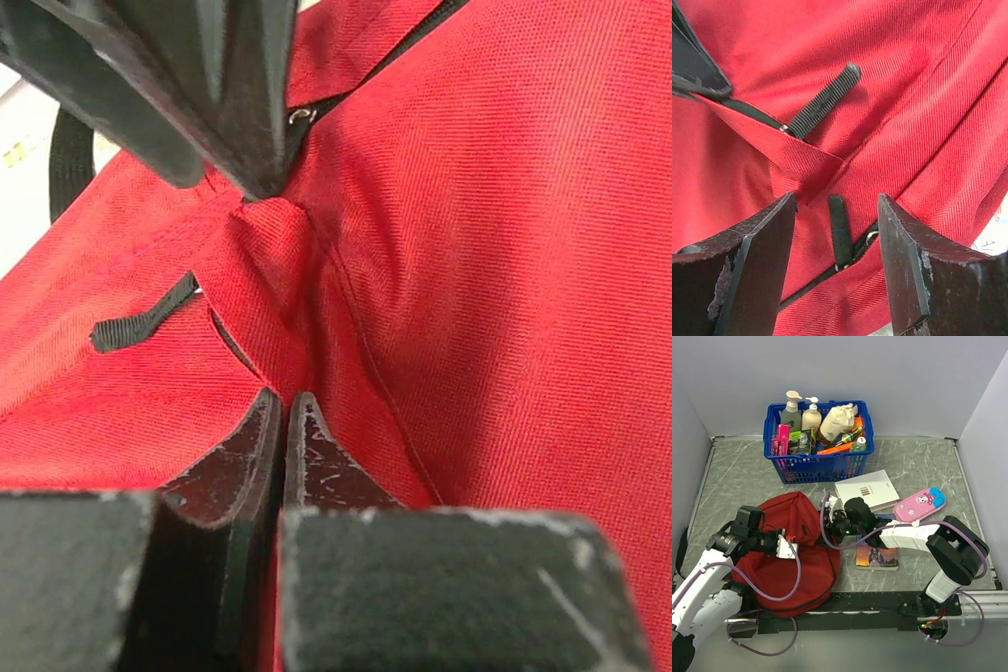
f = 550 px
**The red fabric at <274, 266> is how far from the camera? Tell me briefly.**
Close to 16.9 cm.

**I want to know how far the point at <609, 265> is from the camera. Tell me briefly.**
Close to 16.0 cm.

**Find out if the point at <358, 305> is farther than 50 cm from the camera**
No.

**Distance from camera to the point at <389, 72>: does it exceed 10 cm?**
Yes.

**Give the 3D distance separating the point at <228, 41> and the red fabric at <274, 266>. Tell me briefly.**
About 6.3 cm, straight-line.

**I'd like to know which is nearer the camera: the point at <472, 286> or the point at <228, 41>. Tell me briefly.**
The point at <228, 41>.

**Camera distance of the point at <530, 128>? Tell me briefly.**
16.7 cm or so.

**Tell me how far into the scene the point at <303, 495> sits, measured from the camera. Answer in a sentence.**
It's roughly 8.0 cm from the lens.

